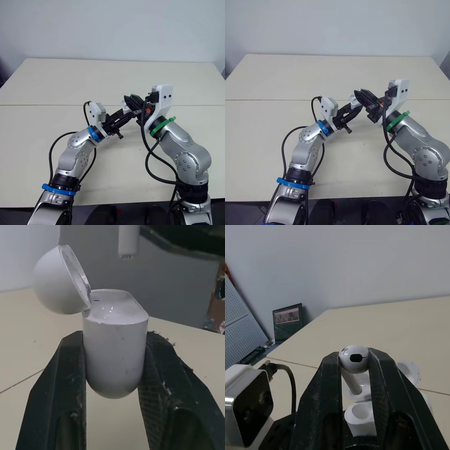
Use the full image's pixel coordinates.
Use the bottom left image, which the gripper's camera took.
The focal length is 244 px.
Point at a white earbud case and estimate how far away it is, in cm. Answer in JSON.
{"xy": [114, 355], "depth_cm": 7.1}
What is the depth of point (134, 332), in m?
0.071
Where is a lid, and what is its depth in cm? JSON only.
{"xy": [56, 281], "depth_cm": 6.9}
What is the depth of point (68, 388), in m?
0.064
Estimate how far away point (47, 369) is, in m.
0.072
